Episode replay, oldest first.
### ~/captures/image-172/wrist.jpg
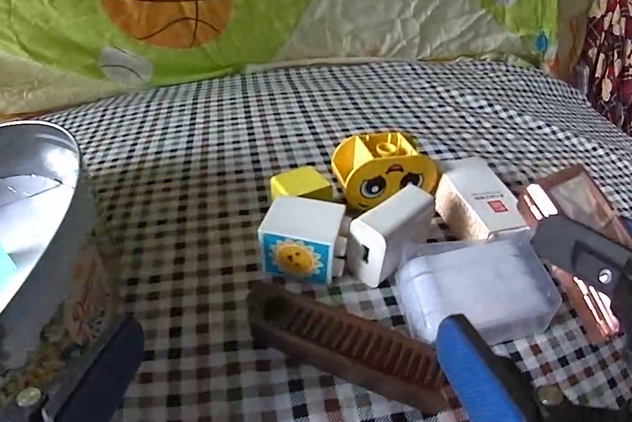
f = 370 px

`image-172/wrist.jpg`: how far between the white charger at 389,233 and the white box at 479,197 ~80 millimeters
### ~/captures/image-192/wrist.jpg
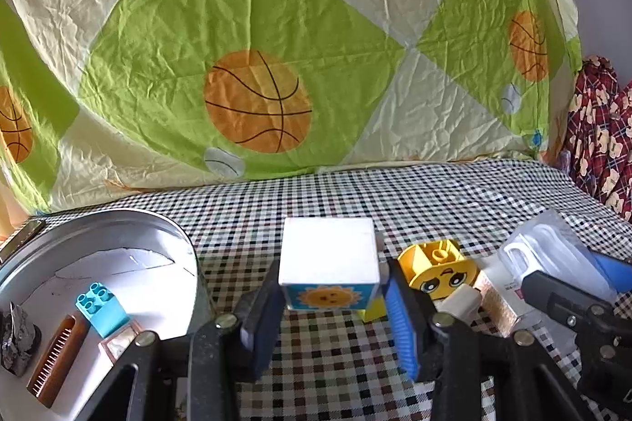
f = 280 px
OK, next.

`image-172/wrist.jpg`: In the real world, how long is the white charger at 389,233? ~58 millimeters
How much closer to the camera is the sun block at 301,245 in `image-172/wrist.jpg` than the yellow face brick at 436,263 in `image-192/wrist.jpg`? 27 millimeters
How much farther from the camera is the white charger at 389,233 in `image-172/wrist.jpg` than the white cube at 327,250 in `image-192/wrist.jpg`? 60 millimeters
